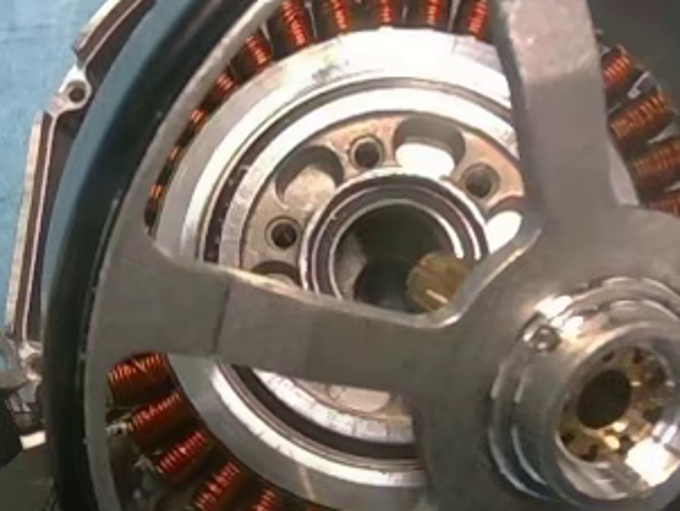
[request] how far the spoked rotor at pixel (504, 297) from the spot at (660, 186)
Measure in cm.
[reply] It comes to 4.0cm.
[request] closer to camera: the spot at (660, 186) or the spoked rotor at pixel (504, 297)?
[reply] Looks like the spoked rotor at pixel (504, 297).
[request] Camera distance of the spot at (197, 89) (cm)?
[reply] 7.0cm or so.
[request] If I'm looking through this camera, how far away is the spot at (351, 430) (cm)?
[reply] Depth: 9.5cm.
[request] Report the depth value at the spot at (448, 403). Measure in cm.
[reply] Estimated at 7.5cm.
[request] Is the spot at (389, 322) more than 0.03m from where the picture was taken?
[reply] Yes
